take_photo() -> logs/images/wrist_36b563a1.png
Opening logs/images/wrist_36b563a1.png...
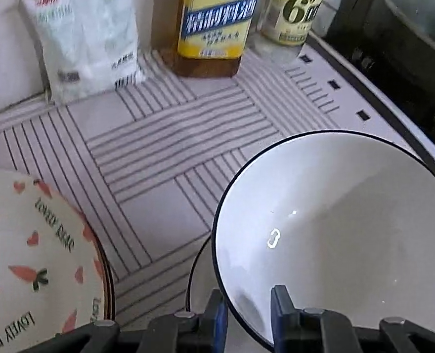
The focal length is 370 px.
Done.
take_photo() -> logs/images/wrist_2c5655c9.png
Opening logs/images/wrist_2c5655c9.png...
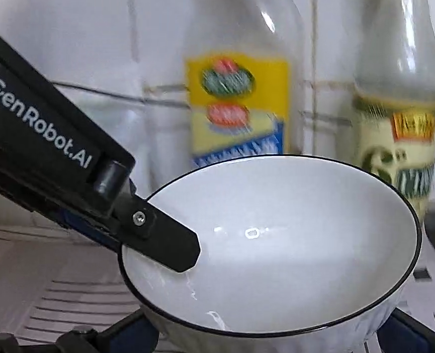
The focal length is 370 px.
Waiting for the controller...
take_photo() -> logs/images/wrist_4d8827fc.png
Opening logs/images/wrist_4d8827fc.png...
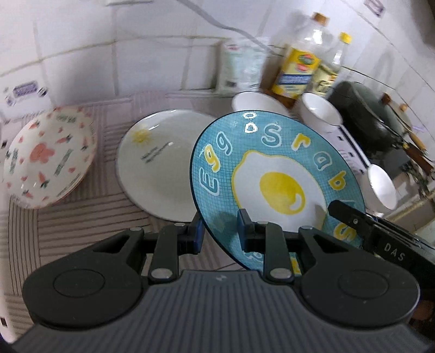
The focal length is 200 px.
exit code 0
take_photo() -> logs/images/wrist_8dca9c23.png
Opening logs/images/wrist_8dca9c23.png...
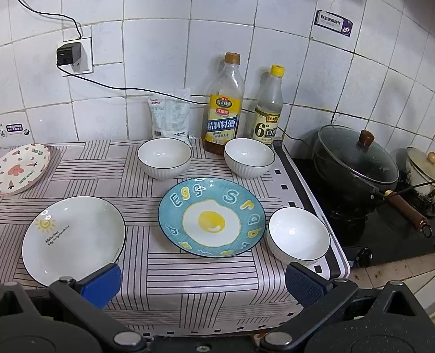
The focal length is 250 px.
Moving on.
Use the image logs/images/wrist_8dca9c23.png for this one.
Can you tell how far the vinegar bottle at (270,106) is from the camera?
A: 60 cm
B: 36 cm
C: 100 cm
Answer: A
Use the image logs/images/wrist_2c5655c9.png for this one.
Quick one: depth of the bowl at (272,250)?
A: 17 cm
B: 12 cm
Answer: A
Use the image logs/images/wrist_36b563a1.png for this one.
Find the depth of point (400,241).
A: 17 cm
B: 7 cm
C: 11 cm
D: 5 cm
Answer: A
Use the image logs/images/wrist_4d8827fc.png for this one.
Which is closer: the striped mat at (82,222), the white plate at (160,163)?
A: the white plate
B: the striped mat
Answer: B
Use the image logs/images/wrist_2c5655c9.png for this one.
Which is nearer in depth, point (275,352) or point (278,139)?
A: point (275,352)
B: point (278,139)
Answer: A
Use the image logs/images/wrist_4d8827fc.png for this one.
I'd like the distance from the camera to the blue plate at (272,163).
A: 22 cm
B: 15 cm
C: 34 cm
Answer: A
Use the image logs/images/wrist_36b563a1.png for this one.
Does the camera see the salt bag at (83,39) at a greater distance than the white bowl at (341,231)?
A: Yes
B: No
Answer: A
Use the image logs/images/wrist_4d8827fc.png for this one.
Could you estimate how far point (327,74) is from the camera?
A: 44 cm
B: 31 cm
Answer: A
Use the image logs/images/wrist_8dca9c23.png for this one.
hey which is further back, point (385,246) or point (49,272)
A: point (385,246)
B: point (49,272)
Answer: A
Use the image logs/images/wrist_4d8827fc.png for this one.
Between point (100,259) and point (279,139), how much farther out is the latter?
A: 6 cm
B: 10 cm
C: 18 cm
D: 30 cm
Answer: C
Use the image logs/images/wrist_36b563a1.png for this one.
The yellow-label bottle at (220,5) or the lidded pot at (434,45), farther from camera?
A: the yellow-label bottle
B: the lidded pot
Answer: B
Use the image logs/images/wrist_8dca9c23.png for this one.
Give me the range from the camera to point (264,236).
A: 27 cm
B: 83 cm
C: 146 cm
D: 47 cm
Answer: D
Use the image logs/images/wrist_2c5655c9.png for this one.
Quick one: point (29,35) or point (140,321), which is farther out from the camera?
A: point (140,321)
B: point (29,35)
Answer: B
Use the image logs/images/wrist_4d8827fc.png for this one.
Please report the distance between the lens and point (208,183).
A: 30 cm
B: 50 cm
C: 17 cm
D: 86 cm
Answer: C
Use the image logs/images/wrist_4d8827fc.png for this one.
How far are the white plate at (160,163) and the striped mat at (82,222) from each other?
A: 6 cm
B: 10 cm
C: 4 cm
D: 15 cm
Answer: D
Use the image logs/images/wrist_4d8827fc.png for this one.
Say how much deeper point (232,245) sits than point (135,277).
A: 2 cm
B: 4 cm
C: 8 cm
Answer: C
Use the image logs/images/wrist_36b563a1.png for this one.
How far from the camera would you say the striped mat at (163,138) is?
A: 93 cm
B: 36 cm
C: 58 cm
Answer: B
